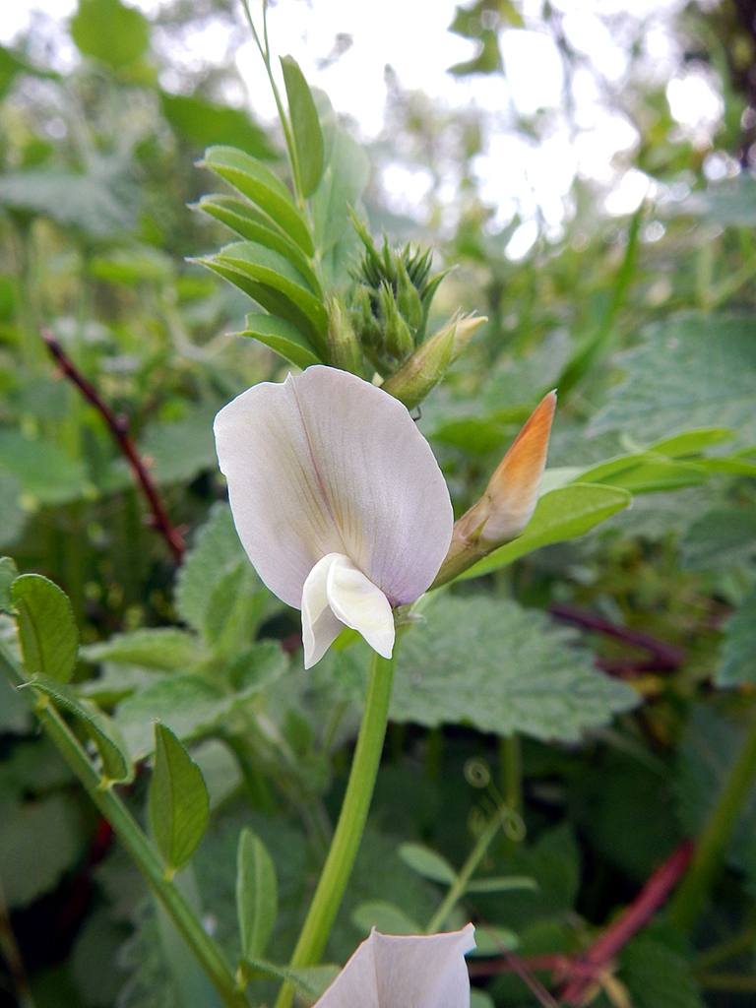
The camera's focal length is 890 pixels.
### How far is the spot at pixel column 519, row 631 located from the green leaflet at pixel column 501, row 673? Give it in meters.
0.011 m

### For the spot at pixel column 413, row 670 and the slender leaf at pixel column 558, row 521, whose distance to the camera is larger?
the spot at pixel column 413, row 670

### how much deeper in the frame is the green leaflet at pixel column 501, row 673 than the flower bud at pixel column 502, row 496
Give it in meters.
0.047 m

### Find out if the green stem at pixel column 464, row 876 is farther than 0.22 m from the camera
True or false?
false

